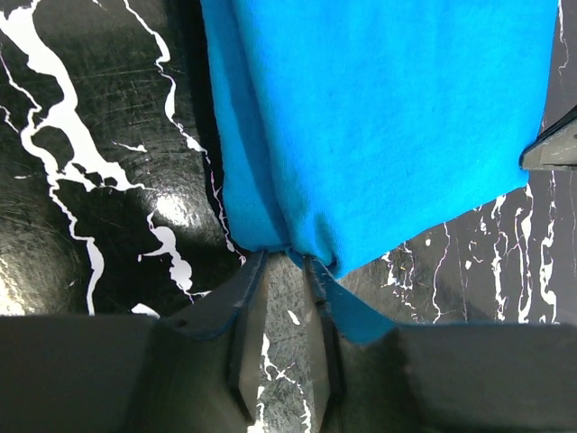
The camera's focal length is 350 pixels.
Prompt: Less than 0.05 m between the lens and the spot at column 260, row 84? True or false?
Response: False.

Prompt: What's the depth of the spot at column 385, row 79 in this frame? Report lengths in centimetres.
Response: 16.5 cm.

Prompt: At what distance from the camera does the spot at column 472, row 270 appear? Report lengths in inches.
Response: 9.8 in.

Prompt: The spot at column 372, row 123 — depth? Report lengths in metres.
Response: 0.166 m.

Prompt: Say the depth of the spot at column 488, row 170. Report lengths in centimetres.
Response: 23.2 cm.

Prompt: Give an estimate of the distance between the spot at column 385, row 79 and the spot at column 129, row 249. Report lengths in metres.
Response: 0.135 m.

